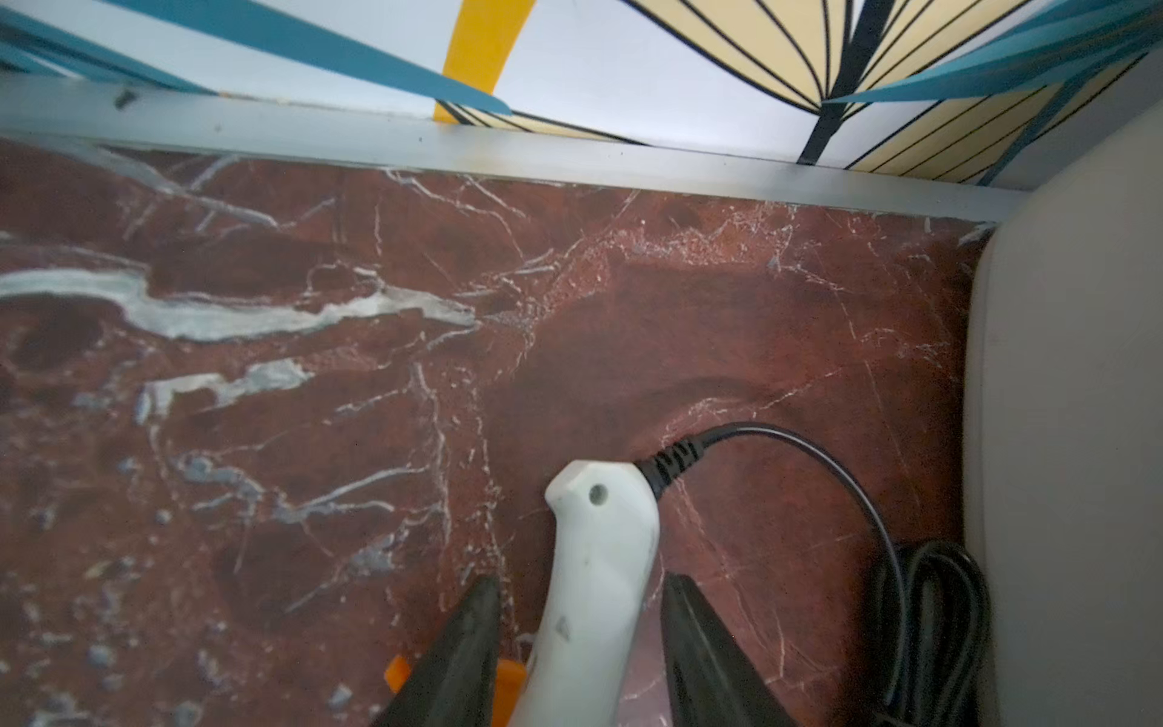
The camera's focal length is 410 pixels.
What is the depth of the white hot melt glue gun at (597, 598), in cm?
9.4
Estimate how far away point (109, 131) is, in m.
0.125
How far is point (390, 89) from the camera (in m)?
0.143
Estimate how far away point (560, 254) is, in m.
0.136
